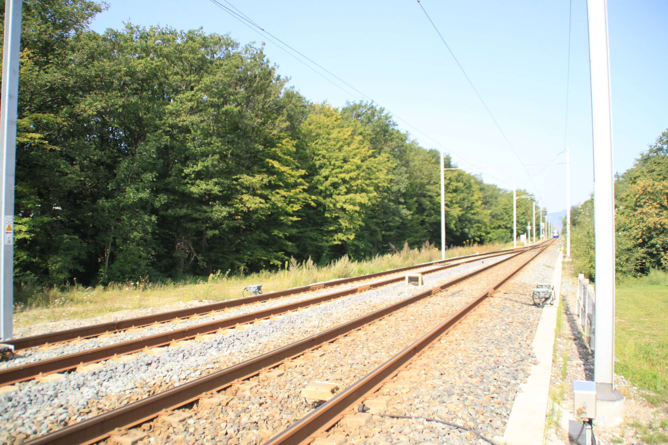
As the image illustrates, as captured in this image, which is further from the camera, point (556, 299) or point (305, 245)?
point (305, 245)

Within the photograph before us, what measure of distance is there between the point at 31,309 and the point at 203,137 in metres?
14.4

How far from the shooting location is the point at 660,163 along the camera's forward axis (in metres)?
28.1

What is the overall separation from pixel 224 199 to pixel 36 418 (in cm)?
2168

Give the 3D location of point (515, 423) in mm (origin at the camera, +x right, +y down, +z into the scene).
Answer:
(2045, 2259, 4527)

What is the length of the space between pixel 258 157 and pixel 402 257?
12.6 m

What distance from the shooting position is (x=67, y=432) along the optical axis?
3771 mm

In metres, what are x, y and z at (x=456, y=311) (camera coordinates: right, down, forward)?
(3.30, 2.40, 10.81)

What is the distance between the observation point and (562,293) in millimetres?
16125

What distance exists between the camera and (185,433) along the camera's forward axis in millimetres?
4180

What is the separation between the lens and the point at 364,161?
38.0 m

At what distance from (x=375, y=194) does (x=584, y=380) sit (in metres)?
29.0

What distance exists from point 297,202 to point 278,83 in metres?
8.66

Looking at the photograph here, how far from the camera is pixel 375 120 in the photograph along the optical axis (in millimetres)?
53000

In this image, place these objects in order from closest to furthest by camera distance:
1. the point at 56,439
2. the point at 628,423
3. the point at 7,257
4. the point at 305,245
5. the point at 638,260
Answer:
the point at 56,439 → the point at 628,423 → the point at 7,257 → the point at 638,260 → the point at 305,245

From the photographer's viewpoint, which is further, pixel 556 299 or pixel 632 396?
pixel 556 299

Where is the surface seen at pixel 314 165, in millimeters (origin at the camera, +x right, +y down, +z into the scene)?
(-1649, -4758, 33656)

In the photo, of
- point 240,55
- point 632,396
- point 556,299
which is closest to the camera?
point 632,396

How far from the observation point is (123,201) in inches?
731

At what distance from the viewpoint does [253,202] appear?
24.9m

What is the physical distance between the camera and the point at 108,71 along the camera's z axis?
59.6 ft

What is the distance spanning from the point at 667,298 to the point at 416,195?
44.0 metres

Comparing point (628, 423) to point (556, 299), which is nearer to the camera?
point (628, 423)
